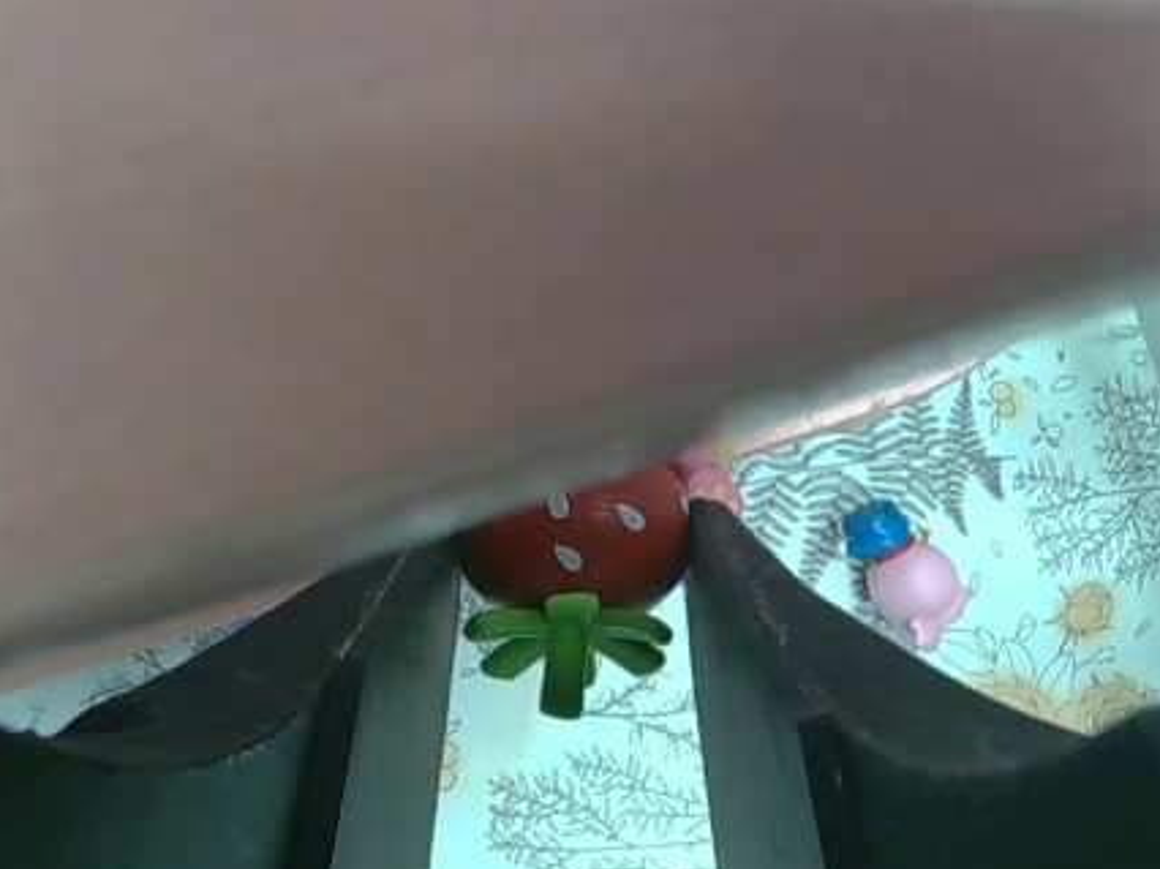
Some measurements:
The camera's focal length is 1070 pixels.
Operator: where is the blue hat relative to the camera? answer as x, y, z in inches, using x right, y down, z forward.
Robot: (4.0, 1.8, 14.3)
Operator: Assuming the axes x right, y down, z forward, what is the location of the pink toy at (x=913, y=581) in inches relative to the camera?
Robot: (4.4, 2.5, 14.0)
